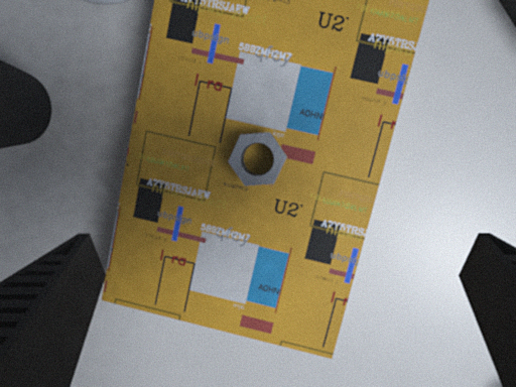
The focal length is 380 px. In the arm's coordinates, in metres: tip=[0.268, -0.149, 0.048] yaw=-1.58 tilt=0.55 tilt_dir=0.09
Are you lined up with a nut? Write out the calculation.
Nut: at (239, 159)
Spot straight below the gripper: (284, 202)
Offset right in the image ≈ -0.023 m
Offset up in the image ≈ 0.024 m
Image right, in the arm's axes = (cos(yaw), sin(yaw)) = (cos(-1.58), sin(-1.58)) = (-0.009, -1.000)
Image up, in the arm's axes = (-sin(yaw), cos(yaw)) = (1.000, -0.009)
Move = offset right * image right + offset up * image up = -0.023 * (-0.009, -1.000) + 0.024 * (1.000, -0.009) = (0.024, 0.023) m
New position = tip + move = (0.268, -0.149) + (0.024, 0.023) = (0.292, -0.126) m
Length of the move = sqrt(0.024^2 + 0.023^2) = 0.033 m
Lined up (within 0.02 m)? 0.033 >= 0.02, so no
